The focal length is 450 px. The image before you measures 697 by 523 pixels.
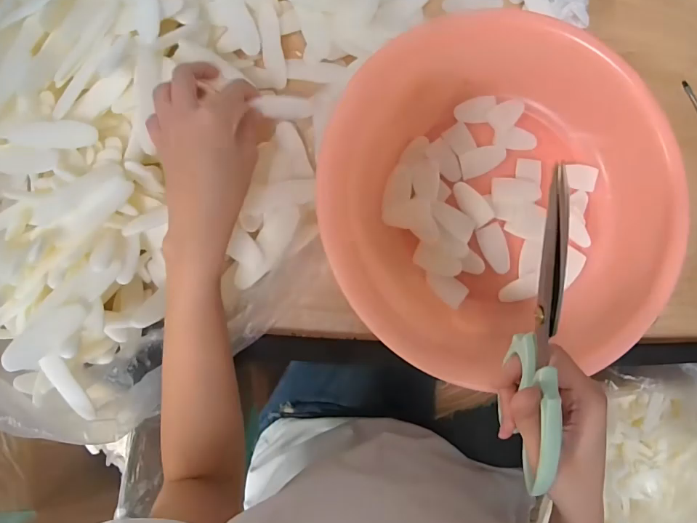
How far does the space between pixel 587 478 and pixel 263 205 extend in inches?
12.84

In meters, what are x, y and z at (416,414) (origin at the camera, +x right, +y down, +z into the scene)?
(0.072, 0.166, 0.462)

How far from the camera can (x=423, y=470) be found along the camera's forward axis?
36.3cm

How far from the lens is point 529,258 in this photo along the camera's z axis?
396mm

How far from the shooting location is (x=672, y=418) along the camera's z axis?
2.244 feet

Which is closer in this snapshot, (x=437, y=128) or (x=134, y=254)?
(x=134, y=254)

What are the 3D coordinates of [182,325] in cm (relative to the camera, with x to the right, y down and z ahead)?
(-12.0, 4.5, 30.6)

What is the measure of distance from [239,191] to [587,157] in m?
0.319

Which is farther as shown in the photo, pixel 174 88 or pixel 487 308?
pixel 487 308

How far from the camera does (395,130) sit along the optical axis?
380mm

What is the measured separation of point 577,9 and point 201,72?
37.4 centimetres

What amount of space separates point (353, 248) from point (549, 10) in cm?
32.0

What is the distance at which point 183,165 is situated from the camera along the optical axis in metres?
0.290

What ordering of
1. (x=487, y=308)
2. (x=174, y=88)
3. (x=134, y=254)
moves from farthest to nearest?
(x=487, y=308) → (x=134, y=254) → (x=174, y=88)

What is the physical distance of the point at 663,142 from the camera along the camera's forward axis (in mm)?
303

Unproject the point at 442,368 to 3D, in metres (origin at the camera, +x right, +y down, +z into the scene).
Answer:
(0.070, 0.081, 0.327)

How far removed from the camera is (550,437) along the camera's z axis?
0.693 feet

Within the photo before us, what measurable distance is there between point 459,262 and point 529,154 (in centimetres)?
12.7

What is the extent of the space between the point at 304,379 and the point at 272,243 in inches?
8.26

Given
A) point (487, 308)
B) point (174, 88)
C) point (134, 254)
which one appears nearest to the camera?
point (174, 88)

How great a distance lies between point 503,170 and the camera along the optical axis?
0.400 metres

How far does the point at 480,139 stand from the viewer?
403 millimetres
